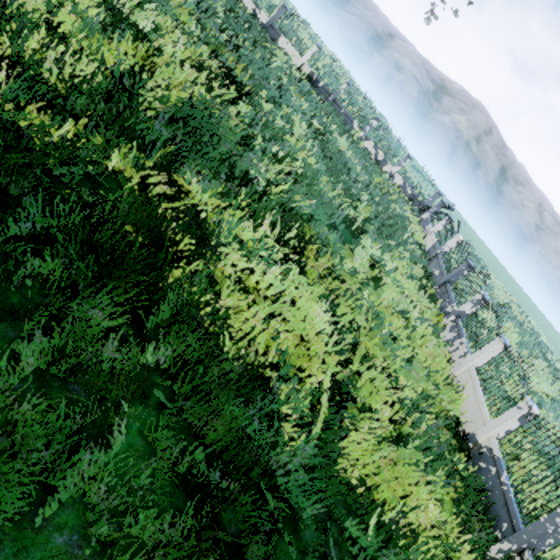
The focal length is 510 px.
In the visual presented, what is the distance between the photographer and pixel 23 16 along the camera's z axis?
9.13 meters

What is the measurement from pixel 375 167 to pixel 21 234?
27697 mm

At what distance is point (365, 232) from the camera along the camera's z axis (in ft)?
61.2

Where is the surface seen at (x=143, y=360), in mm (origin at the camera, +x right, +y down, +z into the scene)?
(-1724, 987, 7253)

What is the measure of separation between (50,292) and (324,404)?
5.12 metres

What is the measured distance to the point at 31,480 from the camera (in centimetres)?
542

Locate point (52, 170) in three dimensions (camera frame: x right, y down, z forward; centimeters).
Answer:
(-339, -172, 814)

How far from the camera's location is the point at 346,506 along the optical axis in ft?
28.8

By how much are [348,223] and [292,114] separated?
21.0 feet

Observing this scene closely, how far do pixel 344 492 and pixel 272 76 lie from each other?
62.6 feet

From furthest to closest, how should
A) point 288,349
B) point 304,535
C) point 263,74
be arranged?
point 263,74
point 288,349
point 304,535

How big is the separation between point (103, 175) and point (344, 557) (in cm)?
708

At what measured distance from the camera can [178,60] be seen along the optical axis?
13988 millimetres

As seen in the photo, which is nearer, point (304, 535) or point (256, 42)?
point (304, 535)

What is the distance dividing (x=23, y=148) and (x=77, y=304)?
8.57ft

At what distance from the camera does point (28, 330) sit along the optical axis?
20.6 ft

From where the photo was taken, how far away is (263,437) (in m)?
7.82

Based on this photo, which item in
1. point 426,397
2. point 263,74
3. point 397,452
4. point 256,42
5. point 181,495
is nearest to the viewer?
point 181,495

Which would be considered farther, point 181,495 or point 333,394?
point 333,394

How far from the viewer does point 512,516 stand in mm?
11603

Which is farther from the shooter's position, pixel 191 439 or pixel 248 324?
pixel 248 324

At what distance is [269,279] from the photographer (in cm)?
1108

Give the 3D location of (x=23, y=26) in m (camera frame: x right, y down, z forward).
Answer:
(-4.49, -4.53, 9.19)
